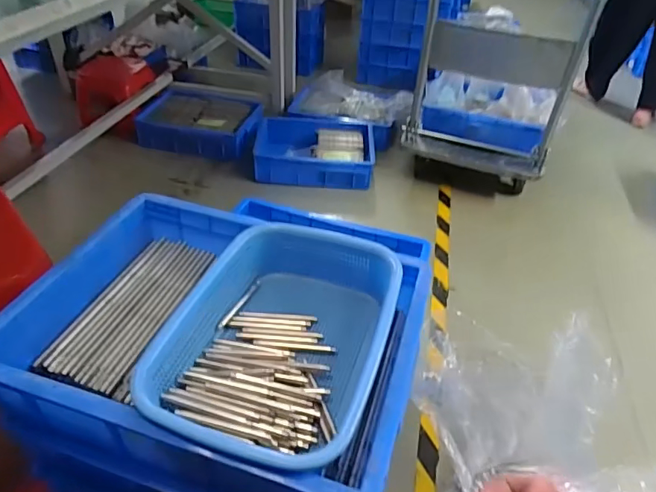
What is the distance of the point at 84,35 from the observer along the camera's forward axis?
2.01 metres

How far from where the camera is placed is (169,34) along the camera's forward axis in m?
2.17

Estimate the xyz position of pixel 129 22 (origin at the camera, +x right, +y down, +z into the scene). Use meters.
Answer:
(-0.848, -0.952, 2.073)

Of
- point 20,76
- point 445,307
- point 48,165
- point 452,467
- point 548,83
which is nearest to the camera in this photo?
point 452,467

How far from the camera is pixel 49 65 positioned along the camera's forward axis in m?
2.20

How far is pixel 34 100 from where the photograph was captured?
2226 millimetres

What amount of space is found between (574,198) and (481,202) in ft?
1.05

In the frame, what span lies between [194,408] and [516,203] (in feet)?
4.50

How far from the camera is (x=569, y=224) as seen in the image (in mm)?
1546

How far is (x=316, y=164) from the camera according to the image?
5.236 ft

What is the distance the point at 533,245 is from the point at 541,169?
0.761 ft

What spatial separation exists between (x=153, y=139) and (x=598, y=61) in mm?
1913

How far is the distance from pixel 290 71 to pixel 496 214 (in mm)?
955

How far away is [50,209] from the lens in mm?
1698

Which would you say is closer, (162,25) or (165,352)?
(165,352)

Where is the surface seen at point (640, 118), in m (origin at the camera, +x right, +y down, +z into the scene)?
(1.321, -0.537, 2.052)

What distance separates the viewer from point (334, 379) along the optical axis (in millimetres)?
505

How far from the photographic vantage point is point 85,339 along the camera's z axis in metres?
0.56

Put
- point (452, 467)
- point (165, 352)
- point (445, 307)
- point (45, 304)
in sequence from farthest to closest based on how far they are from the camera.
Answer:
point (445, 307) > point (452, 467) > point (45, 304) > point (165, 352)

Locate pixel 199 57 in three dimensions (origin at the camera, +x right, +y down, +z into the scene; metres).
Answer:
(-0.593, -0.872, 2.243)

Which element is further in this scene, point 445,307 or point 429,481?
point 445,307

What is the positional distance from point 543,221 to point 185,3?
4.913 feet

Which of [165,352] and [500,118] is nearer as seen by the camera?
[165,352]
